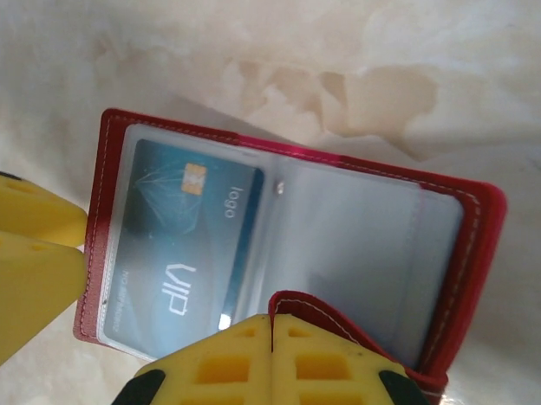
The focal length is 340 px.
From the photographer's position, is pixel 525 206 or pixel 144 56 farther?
pixel 144 56

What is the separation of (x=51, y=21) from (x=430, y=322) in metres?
0.246

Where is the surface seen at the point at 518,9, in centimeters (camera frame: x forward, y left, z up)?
(9.5, -7.0, 5.4)

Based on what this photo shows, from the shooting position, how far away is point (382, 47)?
0.112 m

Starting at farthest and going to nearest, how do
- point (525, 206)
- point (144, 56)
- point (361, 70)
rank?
point (144, 56) → point (361, 70) → point (525, 206)

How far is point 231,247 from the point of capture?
12.3cm

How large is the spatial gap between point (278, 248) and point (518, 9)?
9.8cm

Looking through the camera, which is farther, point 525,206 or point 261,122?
point 261,122

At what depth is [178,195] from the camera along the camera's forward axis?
12.8cm

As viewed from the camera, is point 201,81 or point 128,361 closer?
point 201,81

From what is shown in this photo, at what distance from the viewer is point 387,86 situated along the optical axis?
11.2 centimetres

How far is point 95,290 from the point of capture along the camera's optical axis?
14.4 cm

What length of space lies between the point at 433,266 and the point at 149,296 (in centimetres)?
10.4

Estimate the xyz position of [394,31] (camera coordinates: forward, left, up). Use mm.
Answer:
(110, -40, 56)

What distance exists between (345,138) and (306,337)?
7.0 cm

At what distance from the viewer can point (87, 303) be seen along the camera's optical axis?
14.6 centimetres

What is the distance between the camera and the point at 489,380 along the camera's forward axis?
3.95 inches

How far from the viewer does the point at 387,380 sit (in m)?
0.060

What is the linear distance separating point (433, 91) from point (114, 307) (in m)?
0.145

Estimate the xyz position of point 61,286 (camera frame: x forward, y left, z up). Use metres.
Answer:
(0.102, 0.063, -0.025)

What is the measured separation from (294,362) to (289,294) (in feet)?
0.098

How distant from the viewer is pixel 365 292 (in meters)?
0.101

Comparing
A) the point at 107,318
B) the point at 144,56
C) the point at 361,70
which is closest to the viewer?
the point at 361,70
